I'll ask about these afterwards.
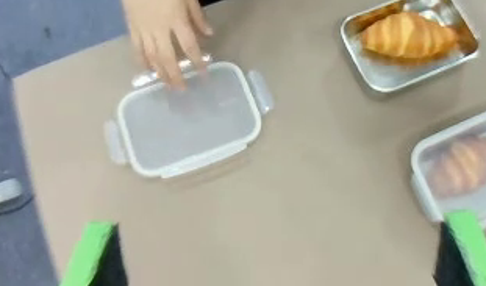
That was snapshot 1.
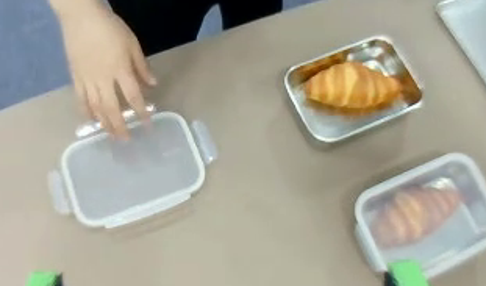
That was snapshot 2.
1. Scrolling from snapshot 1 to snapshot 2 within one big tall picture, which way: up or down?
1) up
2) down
1) up
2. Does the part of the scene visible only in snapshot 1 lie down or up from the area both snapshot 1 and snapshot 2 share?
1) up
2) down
2) down
